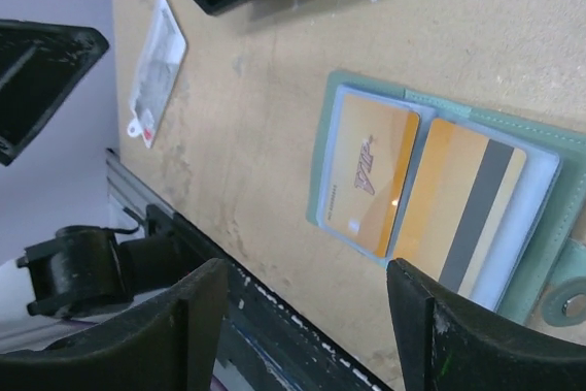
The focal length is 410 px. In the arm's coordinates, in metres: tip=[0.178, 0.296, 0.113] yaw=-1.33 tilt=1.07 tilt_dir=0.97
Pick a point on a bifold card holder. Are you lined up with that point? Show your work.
Bifold card holder: at (557, 271)
Where the gripper would land if it went straight down: (441, 234)
Error right in the image ~ 0.051 m
Error up in the image ~ -0.010 m
Image right, in the arm's axes = (cos(yaw), sin(yaw)) = (cos(-1.33), sin(-1.33)) = (0.238, -0.971)
Image up, in the arm's axes = (-sin(yaw), cos(yaw)) = (0.971, 0.238)
Move = error right * image right + error up * image up = 0.051 * (0.238, -0.971) + (-0.010) * (0.971, 0.238) = (0.002, -0.052) m
Target = tip + move = (0.178, 0.296) + (0.002, -0.052) = (0.180, 0.244) m
Distance to move = sqrt(0.002**2 + (-0.052)**2) = 0.052 m
Lined up (within 0.02 m)? 0.052 >= 0.02, so no
